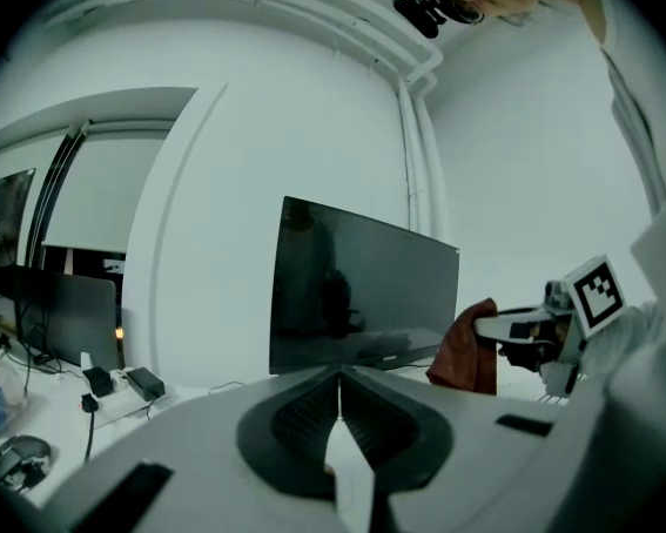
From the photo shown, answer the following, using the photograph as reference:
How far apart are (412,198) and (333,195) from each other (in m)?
0.444

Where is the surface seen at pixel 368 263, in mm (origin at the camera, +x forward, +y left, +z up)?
(416, -84, 8)

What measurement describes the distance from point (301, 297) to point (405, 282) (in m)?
0.285

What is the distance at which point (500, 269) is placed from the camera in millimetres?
763

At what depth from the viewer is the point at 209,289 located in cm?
46.1

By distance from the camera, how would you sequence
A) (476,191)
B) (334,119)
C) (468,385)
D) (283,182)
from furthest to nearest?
(476,191)
(334,119)
(283,182)
(468,385)

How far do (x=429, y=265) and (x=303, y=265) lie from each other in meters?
0.381

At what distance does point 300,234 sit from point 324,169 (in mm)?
465

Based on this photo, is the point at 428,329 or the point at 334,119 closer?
the point at 428,329

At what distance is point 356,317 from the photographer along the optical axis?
397 millimetres

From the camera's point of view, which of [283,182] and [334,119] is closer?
[283,182]

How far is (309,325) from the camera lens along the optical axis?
1.160ft

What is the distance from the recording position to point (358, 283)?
40.4cm

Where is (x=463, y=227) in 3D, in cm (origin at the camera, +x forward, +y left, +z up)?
(98.3, -84.0, 26.9)

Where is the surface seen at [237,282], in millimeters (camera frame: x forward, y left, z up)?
(501, 288, -45)

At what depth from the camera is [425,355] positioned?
1.601 feet

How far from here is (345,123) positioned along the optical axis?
2.518ft

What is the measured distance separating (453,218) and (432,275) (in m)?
0.816

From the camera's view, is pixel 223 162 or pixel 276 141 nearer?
pixel 223 162

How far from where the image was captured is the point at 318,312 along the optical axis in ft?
1.191

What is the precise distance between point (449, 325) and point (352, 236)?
477mm

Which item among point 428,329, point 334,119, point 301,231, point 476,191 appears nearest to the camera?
point 301,231

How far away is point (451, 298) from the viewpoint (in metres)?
0.543
